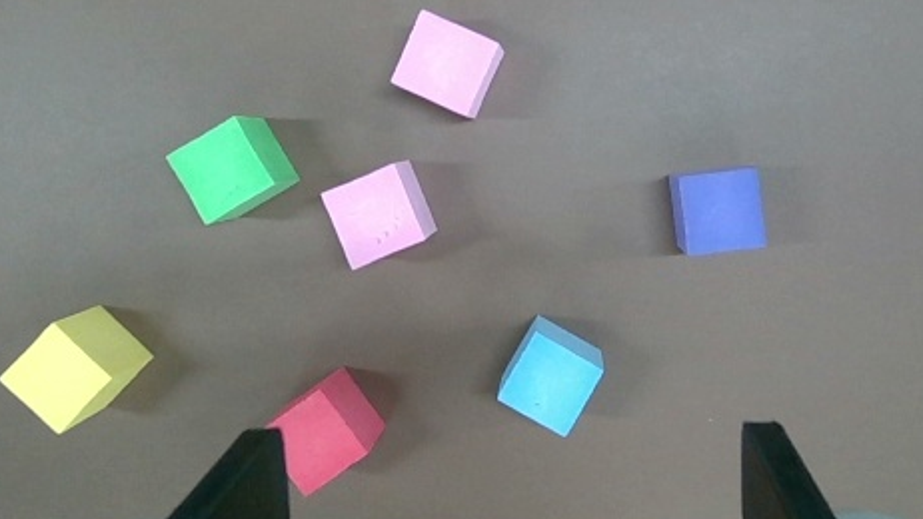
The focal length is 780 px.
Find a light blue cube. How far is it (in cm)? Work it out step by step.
Pixel: (554, 372)
Endpoints: (528, 418), (574, 336)
Size in pixels = sqrt((574 - 528)**2 + (418 - 336)**2) = 94 px
Actual size ~ 7.0 cm
Distance from the camera = focal length * actual size / size in pixels = 780 * 7.0 / 94 = 58.1 cm
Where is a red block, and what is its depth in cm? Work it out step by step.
Pixel: (332, 424)
Endpoints: (300, 398), (349, 466)
Size in pixels = sqrt((349 - 300)**2 + (466 - 398)**2) = 84 px
Actual size ~ 6.3 cm
Distance from the camera = focal length * actual size / size in pixels = 780 * 6.3 / 84 = 58.5 cm
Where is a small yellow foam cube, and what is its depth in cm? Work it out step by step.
Pixel: (84, 358)
Endpoints: (41, 334), (110, 400)
Size in pixels = sqrt((110 - 41)**2 + (400 - 334)**2) = 95 px
Actual size ~ 7.1 cm
Distance from the camera = focal length * actual size / size in pixels = 780 * 7.1 / 95 = 58.3 cm
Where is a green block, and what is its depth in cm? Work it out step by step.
Pixel: (234, 168)
Endpoints: (188, 194), (278, 142)
Size in pixels = sqrt((278 - 188)**2 + (194 - 142)**2) = 104 px
Actual size ~ 7.5 cm
Distance from the camera = focal length * actual size / size in pixels = 780 * 7.5 / 104 = 56.2 cm
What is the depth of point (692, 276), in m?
0.636
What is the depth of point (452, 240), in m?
0.636
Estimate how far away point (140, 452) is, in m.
0.636
